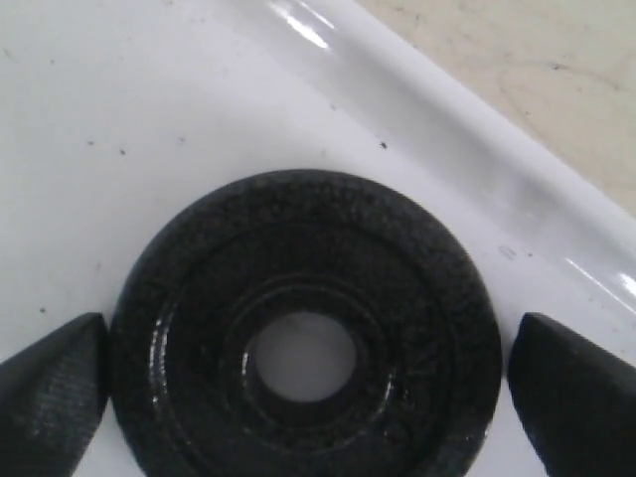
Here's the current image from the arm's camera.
(1) Camera distance of the spot at (418,79) (centimeters)? Just the number.
Solution: 10.9
(2) What distance separates the spot at (589,167) from the camera (centimeters)? Just the number.
Solution: 11.3
(3) Kindly provide the distance between the spot at (589,167) and the spot at (610,63). [centimeters] Just the number.
Solution: 2.5
(4) Find the depth of the spot at (610,63). [centimeters] Just the number.
Solution: 11.4
(5) What is the distance between the camera and the spot at (150,286) (centimeters)? Just the number.
Solution: 10.5
(6) I want to know how far the spot at (15,29) is from the spot at (418,79). [centimeters] Just the number.
Solution: 9.0
(7) From this vantage point, how far off is the spot at (367,153) (centimeters)? Just the number.
Solution: 11.3
(8) dist the spot at (150,286) to the spot at (367,153) (centimeters)? Just the number.
Solution: 5.6
